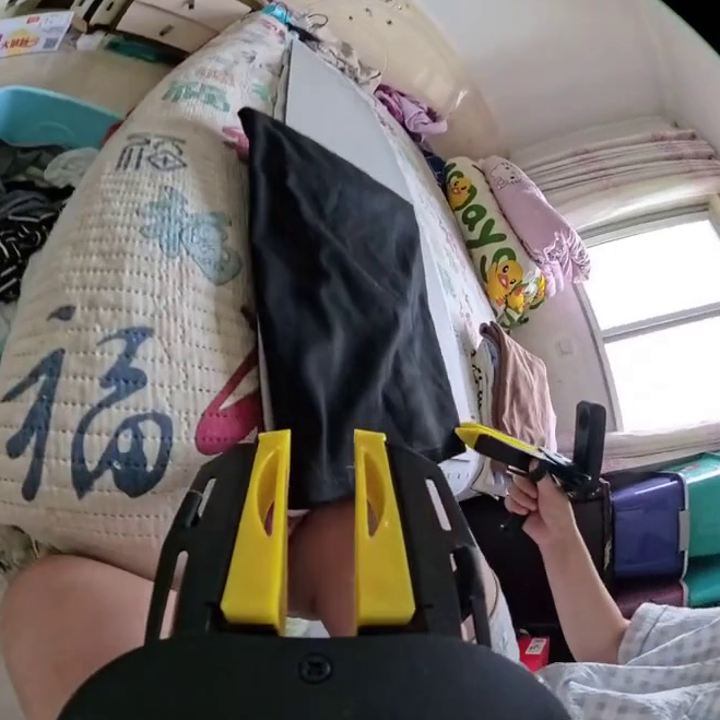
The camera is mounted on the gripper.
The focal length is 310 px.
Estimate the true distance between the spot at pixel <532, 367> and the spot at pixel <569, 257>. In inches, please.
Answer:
roughly 44.2 in
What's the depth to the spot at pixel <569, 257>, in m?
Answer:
roughly 1.602 m
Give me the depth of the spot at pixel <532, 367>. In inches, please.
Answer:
roughly 38.9 in
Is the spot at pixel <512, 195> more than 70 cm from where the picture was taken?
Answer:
yep
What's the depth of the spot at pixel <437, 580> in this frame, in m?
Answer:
roughly 0.059 m
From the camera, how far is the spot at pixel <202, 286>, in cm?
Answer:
roughly 22.2 cm
